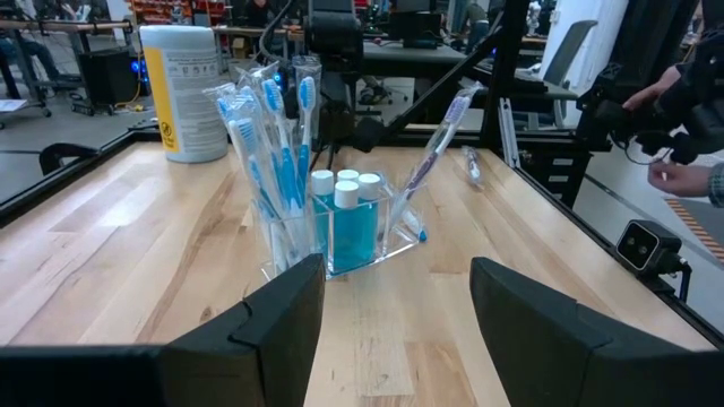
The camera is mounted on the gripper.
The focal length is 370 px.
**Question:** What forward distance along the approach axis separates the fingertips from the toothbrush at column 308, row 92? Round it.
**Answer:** 25 cm

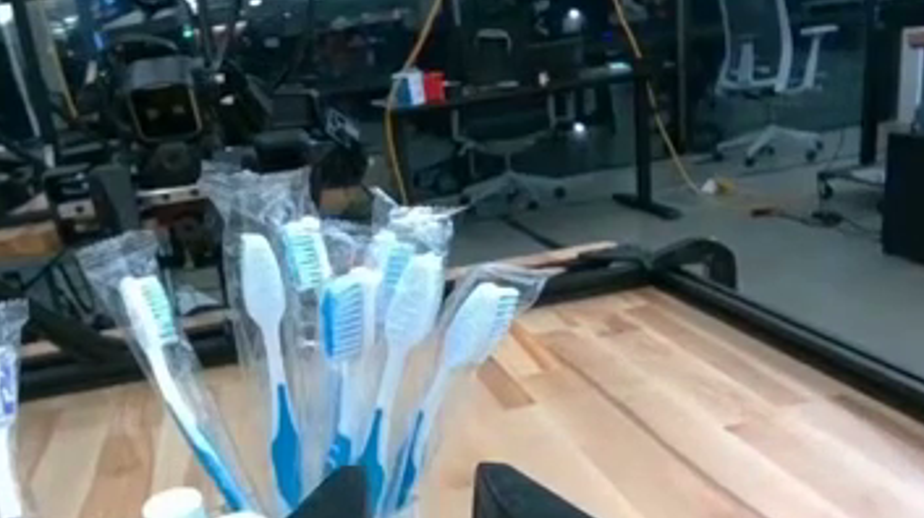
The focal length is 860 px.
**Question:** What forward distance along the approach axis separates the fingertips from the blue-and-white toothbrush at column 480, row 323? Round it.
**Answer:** 16 cm

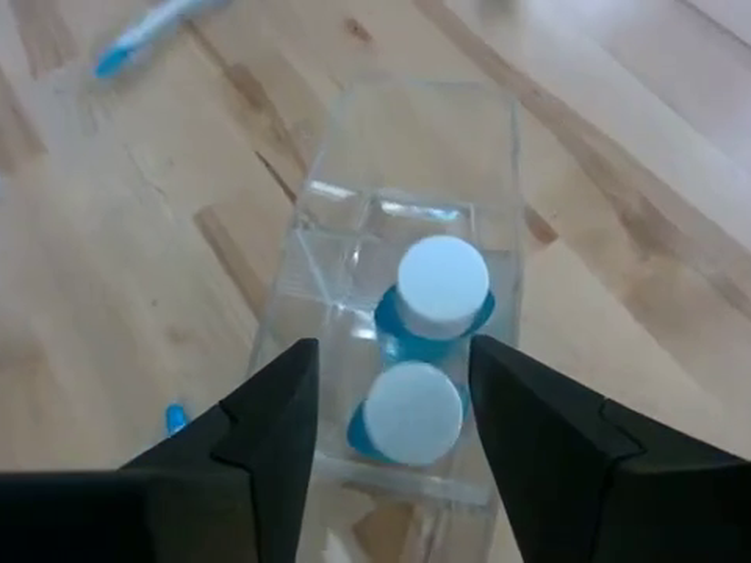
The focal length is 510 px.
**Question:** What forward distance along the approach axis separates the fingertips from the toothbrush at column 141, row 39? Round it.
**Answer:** 21 cm

